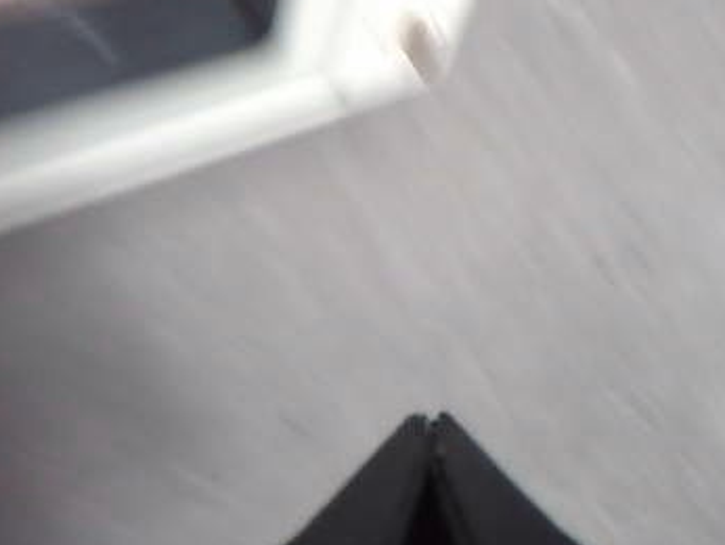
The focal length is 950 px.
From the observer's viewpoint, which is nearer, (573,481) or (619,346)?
(573,481)

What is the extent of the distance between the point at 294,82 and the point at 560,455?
0.706 ft

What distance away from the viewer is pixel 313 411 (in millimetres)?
431

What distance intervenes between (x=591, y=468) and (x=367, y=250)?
5.94 inches

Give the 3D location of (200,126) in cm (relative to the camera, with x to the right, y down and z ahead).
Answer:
(-7.4, -6.6, 43.8)

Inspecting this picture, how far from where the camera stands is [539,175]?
20.38 inches

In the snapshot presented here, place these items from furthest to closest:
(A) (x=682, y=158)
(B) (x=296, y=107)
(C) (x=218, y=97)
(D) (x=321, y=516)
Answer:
(A) (x=682, y=158), (B) (x=296, y=107), (C) (x=218, y=97), (D) (x=321, y=516)

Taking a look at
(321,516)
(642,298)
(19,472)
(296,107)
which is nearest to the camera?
(321,516)

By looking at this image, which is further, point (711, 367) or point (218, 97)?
point (711, 367)

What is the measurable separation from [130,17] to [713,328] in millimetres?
331

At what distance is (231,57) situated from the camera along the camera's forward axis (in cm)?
40.2

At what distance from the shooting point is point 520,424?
1.475 feet

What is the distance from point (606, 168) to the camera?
1.737 feet

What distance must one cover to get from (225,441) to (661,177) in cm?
28.9

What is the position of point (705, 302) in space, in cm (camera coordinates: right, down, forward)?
(18.5, 1.7, 50.3)

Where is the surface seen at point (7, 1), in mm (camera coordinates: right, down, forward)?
(-103, -79, 285)

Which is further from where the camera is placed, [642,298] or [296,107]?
[642,298]

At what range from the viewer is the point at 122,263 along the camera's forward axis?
44.3 cm

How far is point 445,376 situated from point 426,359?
0.012 m

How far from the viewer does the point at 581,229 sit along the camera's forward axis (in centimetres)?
50.7

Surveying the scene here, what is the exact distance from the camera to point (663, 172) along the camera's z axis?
0.537 m

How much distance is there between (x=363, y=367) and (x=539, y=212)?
136 millimetres

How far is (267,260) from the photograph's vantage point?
45.9 cm
